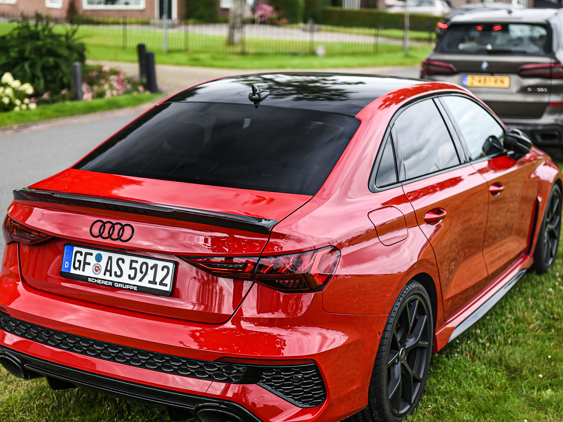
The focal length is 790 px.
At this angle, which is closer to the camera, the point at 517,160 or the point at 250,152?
the point at 250,152

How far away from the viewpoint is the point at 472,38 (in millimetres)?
10075

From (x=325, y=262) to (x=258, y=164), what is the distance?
71 cm

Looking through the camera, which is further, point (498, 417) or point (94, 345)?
point (498, 417)

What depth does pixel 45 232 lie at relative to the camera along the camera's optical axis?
3337mm

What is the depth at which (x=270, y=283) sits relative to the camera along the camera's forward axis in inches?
118

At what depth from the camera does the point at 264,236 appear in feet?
9.90

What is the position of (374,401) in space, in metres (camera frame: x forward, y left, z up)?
(3.50, -0.41, -0.85)

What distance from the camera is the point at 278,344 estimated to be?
118 inches

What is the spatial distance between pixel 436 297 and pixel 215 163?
4.38 feet

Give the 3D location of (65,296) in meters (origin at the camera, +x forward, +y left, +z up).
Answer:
(3.33, 0.90, -0.36)

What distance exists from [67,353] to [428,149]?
215cm

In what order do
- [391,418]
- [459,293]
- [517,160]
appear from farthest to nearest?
1. [517,160]
2. [459,293]
3. [391,418]

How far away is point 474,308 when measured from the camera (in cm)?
458

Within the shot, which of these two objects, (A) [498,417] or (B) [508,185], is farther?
(B) [508,185]

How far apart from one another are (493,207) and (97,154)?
2.36 meters

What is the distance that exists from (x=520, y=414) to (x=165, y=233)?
6.89 feet

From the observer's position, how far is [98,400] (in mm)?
4030

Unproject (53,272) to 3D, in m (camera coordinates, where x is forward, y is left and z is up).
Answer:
(3.35, 0.96, -0.26)

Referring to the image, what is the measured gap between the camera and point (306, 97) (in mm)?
4124

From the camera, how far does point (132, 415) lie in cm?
388

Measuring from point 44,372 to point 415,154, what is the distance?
210 centimetres

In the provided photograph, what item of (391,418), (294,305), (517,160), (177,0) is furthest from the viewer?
(177,0)
